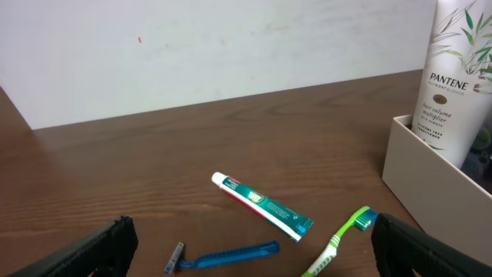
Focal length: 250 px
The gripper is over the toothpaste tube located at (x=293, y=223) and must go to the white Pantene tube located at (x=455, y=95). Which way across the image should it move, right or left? right
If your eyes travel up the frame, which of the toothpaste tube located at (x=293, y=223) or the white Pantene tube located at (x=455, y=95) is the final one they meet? the white Pantene tube
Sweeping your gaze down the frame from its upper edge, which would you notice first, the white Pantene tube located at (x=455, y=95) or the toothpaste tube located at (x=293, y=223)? the white Pantene tube
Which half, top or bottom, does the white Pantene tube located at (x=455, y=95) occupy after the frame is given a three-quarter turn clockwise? top
